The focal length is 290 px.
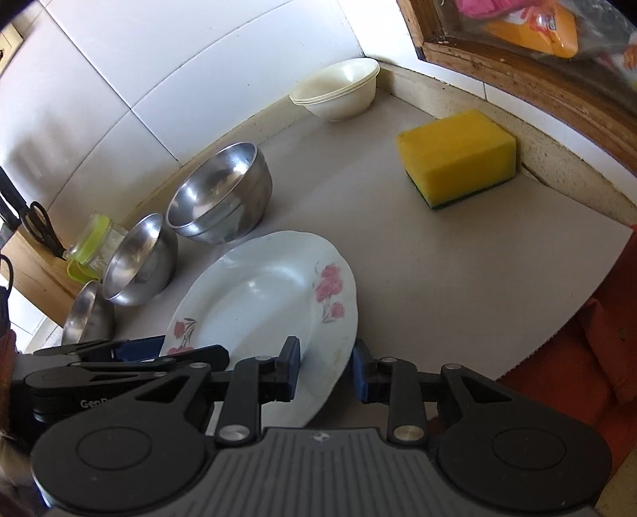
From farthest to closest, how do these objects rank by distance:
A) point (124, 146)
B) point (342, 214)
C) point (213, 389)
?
point (124, 146) → point (342, 214) → point (213, 389)

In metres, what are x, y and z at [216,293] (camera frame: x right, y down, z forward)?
(-0.079, 0.014, 0.218)

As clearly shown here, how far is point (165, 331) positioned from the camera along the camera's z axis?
0.266 m

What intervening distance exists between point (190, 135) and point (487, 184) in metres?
0.389

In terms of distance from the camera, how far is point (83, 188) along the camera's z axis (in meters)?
0.352

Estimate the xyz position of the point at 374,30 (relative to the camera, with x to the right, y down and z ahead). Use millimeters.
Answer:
(68, -308, 272)

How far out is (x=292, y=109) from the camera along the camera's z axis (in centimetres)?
37.9

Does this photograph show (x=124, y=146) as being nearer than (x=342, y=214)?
No

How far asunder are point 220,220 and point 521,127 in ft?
0.834

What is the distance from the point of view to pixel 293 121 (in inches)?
15.41

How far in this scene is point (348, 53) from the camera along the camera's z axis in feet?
1.129

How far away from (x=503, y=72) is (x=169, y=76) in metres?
0.391

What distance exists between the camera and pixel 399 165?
0.245 meters

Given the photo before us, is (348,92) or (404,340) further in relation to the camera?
(348,92)

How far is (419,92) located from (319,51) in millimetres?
178

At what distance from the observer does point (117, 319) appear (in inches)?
13.03

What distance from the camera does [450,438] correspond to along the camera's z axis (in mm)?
52

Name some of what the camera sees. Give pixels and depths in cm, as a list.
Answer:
- beige-grey countertop [458,271]: 16.7 cm
- block sponge [458,153]: 17.0 cm
- stacked plastic bowls [339,92]: 28.1 cm
